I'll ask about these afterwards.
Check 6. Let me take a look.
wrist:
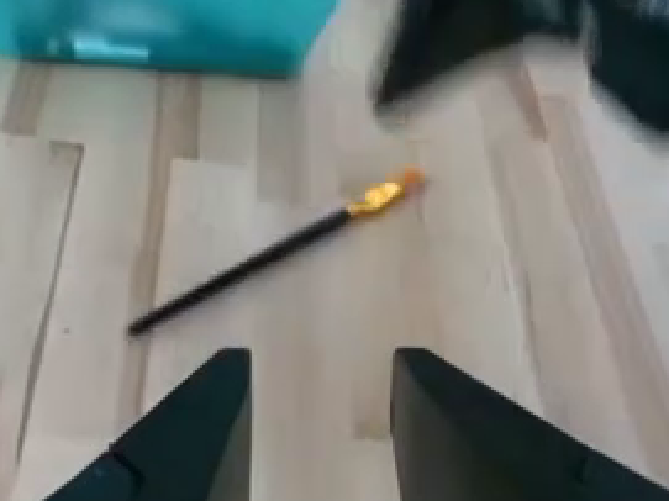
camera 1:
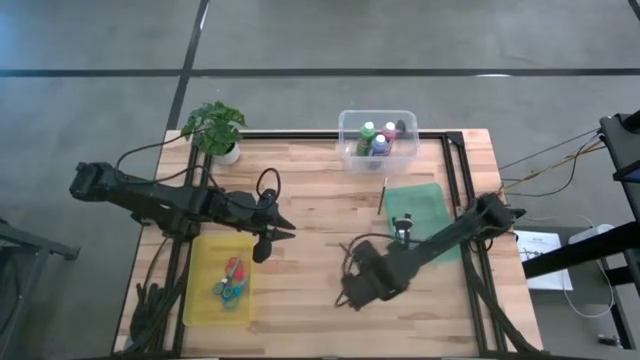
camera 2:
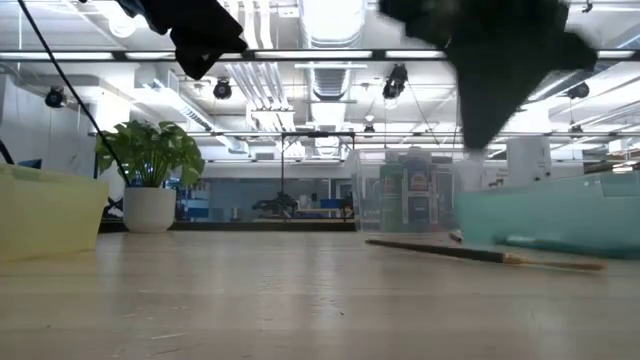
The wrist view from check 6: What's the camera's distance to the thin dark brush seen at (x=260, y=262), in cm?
About 37.7cm.
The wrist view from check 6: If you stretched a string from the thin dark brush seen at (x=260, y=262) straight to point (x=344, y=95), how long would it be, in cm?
About 13.8cm.
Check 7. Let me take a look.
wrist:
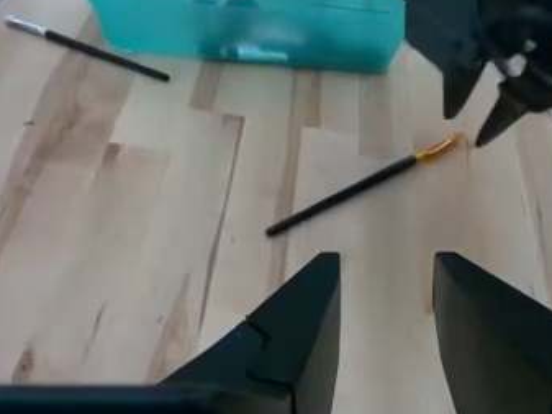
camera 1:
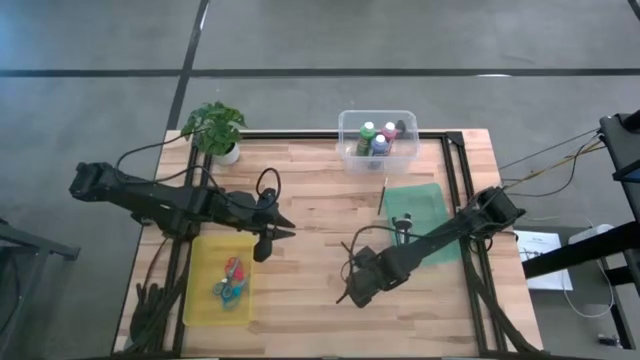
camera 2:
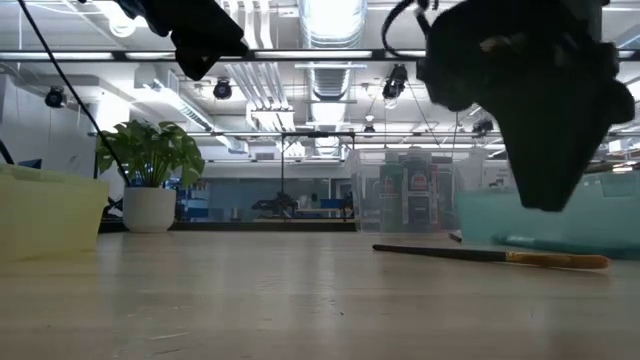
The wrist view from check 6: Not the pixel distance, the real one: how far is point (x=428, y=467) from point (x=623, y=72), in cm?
About 20.5cm.
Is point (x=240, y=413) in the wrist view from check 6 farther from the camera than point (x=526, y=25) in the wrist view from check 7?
No.
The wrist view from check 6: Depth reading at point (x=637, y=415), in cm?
About 38.7cm.
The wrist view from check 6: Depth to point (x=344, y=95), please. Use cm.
About 46.8cm.
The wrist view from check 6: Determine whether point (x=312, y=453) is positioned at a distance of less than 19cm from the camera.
No.
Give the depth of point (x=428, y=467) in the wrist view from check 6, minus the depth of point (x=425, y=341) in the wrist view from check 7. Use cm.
-22.5cm.
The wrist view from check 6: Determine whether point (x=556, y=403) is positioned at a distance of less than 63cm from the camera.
Yes.
